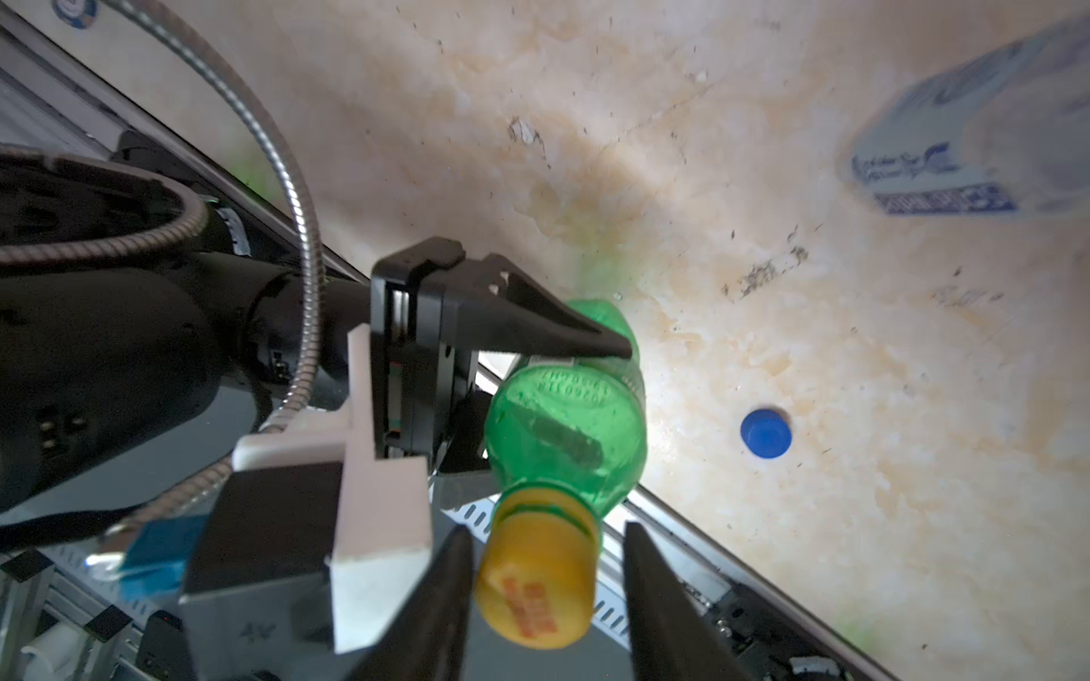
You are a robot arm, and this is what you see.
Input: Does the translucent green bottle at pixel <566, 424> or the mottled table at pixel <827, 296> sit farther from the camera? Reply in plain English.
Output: That would be the mottled table.
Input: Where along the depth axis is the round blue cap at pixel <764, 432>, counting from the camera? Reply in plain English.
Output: About 28.0 centimetres.
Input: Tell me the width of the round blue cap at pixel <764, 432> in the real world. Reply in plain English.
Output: 3.1 centimetres, roughly.
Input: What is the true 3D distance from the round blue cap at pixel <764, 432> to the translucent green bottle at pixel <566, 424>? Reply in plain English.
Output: Approximately 21.7 centimetres.
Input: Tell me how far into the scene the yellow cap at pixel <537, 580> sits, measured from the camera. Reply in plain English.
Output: Maybe 8.5 centimetres.
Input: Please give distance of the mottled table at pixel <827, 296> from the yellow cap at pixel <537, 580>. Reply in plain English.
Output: Straight line: 27.4 centimetres.
